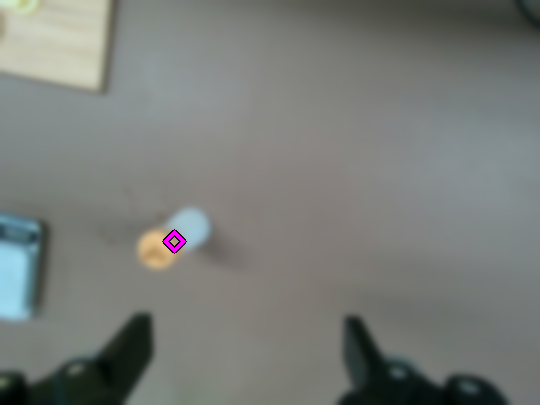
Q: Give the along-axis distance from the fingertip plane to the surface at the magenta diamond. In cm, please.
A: 28.8 cm
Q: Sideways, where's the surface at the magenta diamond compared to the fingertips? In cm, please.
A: 12.2 cm to the left
